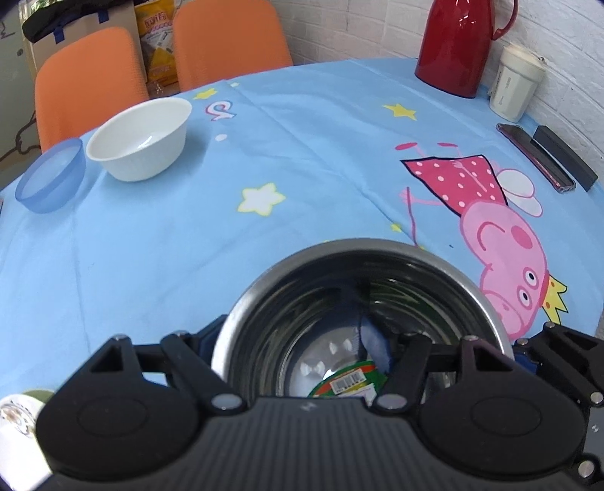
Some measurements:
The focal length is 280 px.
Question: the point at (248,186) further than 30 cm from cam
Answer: no

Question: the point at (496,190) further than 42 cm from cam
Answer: no

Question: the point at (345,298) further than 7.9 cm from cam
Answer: yes

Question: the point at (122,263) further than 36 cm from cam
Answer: no

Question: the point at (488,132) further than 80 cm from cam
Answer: no

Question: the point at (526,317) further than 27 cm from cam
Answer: no

